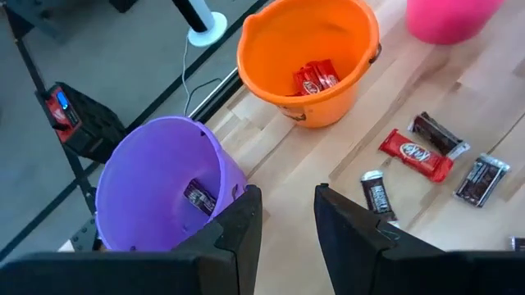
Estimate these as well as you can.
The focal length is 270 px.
<question>How far past the fingertips, in the pointing direction, is the purple bucket at (170, 154)?</question>
<answer>26.8 cm</answer>
<question>What move do the gripper fingers need, in their own frame, to reach the orange bucket at (303, 31)?</question>
<answer>right 4.5 cm, then up 8.6 cm, then forward 32.0 cm</answer>
<question>How far ahead of the fingertips, along the approach axis, is the pink bucket at (445, 21)?</question>
<answer>29.7 cm</answer>
<question>in gripper frame, up/down to the pink bucket at (445, 21)?</question>
<answer>up 9.7 cm</answer>
<question>How far do the fingertips need to slide left or right to match up with the pink bucket at (445, 21)?</question>
<answer>right 23.3 cm</answer>
